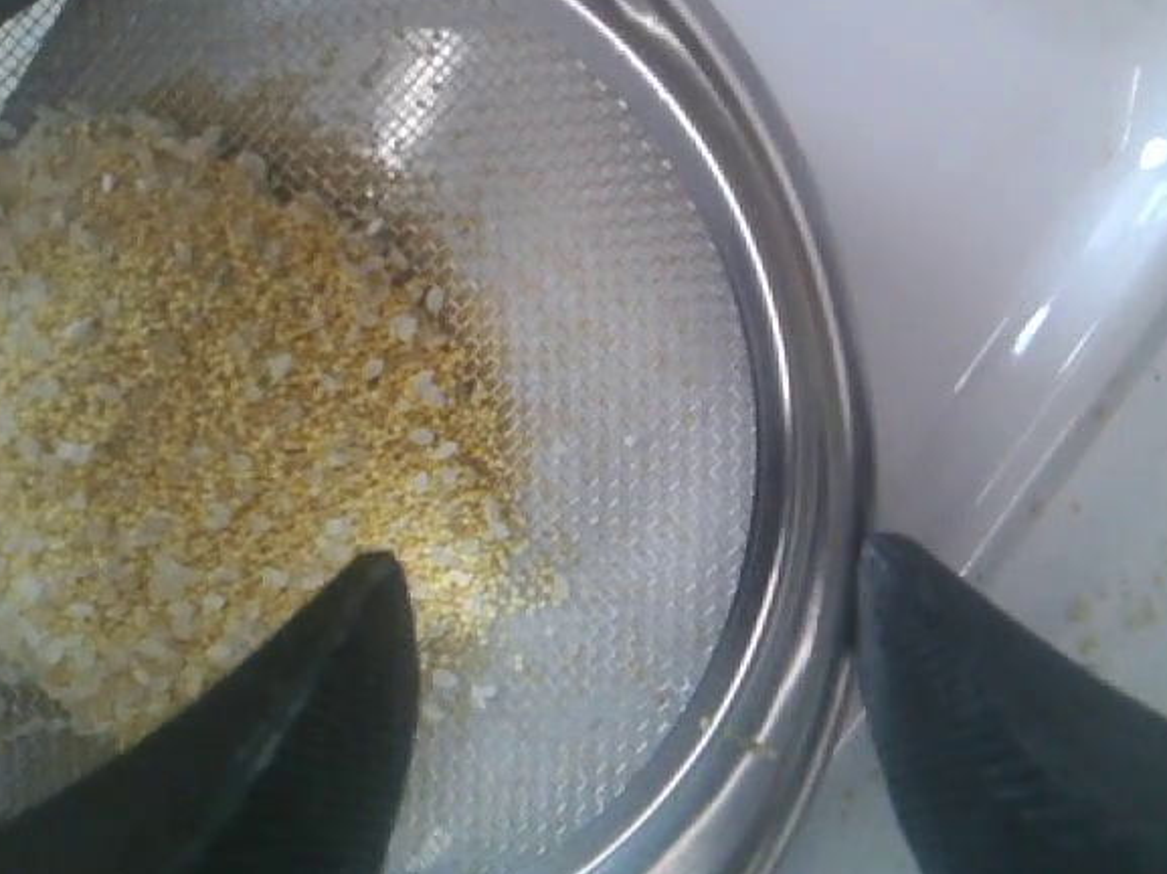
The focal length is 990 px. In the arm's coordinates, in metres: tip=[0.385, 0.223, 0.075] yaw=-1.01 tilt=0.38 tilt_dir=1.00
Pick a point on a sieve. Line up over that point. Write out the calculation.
Sieve: pixel (530, 69)
Where the gripper would land: (664, 553)
Error right in the picture ≈ -0.026 m
Error up in the picture ≈ 0.083 m
Picture right, in the arm's axes = (cos(yaw), sin(yaw)) = (cos(-1.01), sin(-1.01)) = (0.532, -0.847)
Picture up, in the arm's axes = (-sin(yaw), cos(yaw)) = (0.847, 0.532)
Move = error right × picture right + error up × picture up = -0.026 × (0.532, -0.847) + 0.083 × (0.847, 0.532) = (0.056, 0.066) m
Target = tip + move = (0.385, 0.223) + (0.056, 0.066) = (0.441, 0.289) m
Length of the move = √(0.056² + 0.066²) = 0.087 m
Lined up to begin with (within 0.02 m)? 0.087 ≥ 0.02, so no
